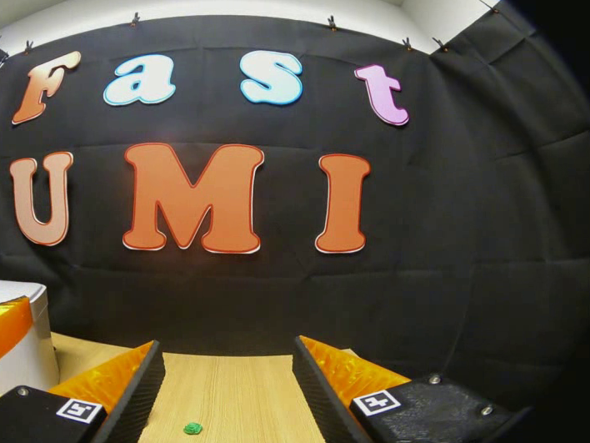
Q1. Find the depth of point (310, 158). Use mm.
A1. I'd estimate 712 millimetres.

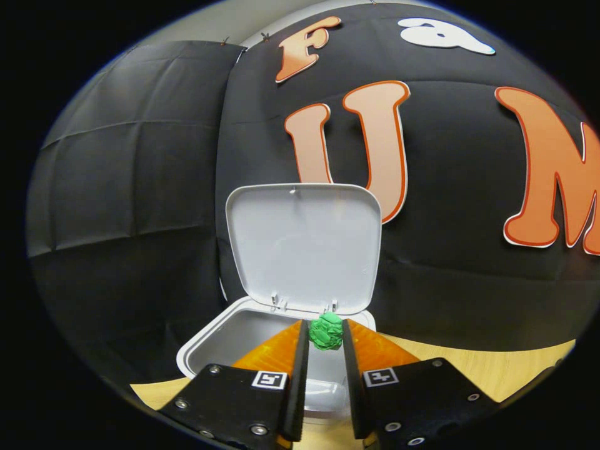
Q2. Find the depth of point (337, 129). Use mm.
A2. I'd estimate 357 millimetres.

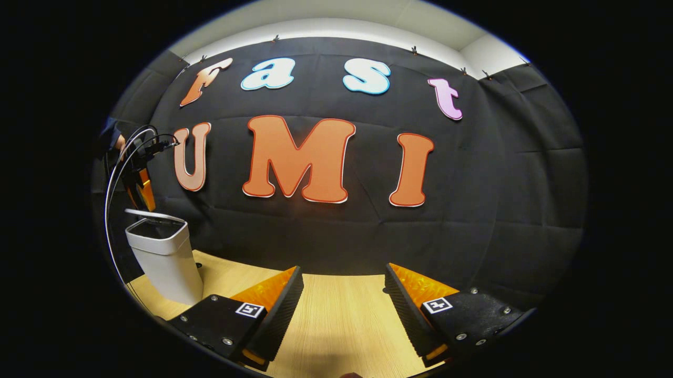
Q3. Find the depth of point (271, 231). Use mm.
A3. I'd estimate 554 millimetres.

